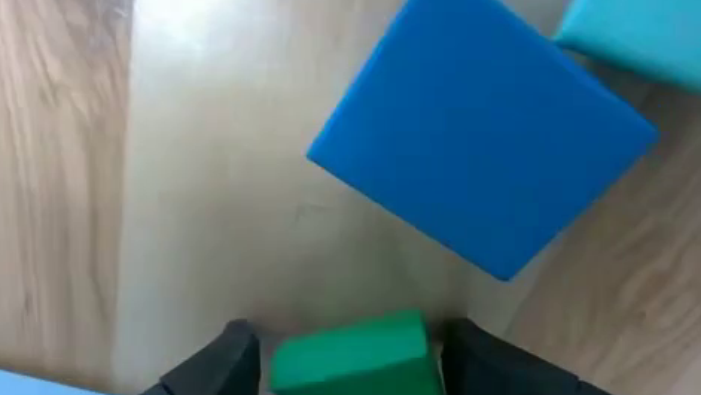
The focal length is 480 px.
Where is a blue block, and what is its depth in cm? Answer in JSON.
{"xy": [477, 134], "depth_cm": 6.4}
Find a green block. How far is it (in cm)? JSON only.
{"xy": [354, 374], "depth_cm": 9.2}
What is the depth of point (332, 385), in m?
0.093
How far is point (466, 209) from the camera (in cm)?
6.9
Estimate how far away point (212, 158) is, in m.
0.092
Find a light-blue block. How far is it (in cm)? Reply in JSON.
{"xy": [689, 35], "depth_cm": 5.9}
